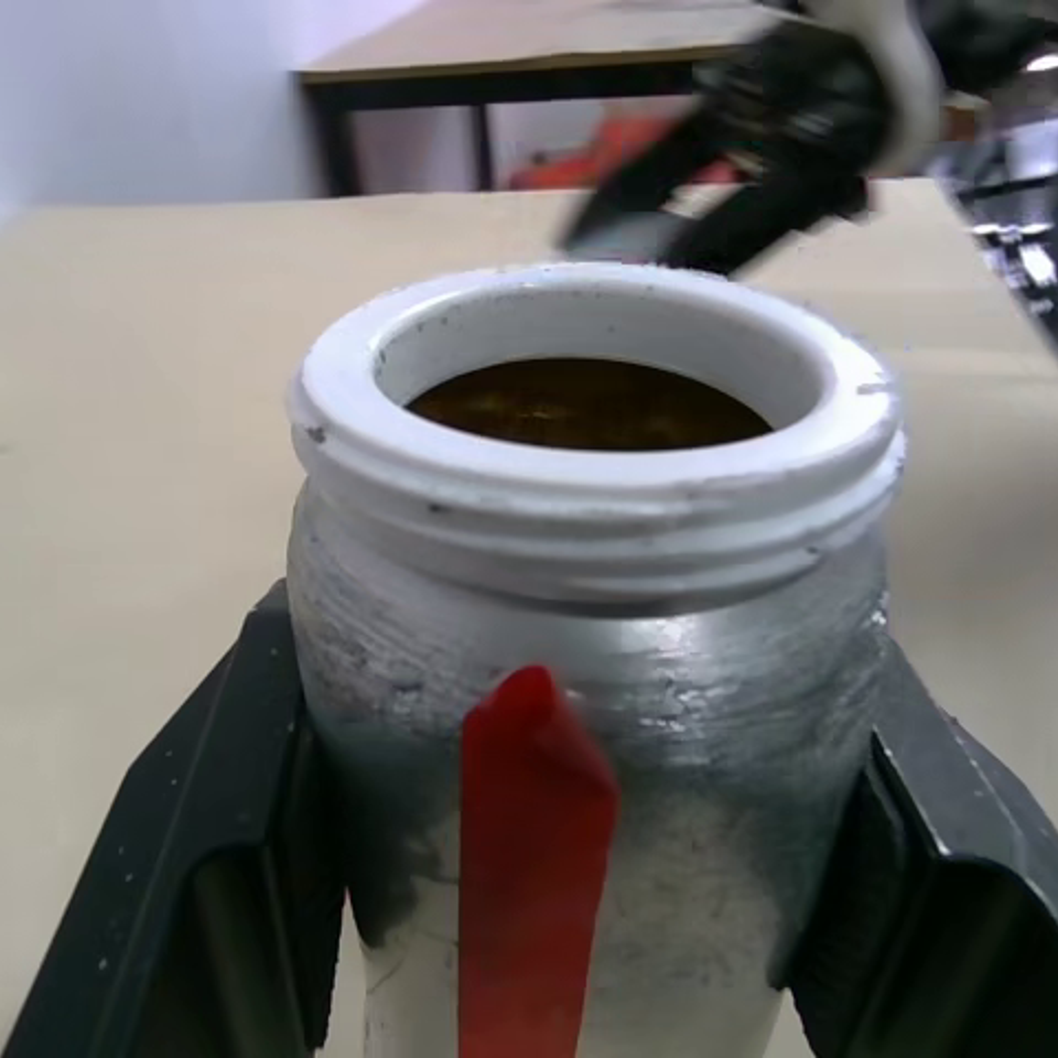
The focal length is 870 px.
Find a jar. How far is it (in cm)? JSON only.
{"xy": [697, 589], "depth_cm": 5.3}
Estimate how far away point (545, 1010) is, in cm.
6.4
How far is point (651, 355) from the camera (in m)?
0.073
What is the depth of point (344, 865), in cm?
7.1
